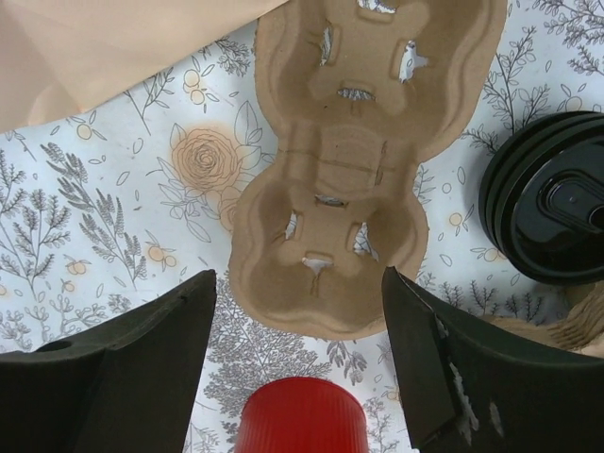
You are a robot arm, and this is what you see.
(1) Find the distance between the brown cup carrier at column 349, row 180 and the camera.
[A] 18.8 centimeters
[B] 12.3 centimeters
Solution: A
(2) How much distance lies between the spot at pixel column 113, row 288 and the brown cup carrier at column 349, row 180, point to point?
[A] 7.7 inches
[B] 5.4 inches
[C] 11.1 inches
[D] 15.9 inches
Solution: A
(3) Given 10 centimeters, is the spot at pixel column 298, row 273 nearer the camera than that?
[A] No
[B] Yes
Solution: A
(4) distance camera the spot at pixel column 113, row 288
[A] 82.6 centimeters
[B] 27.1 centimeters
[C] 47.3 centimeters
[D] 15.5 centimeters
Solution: B
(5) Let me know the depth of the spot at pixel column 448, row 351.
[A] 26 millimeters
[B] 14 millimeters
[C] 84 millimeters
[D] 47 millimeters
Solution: C
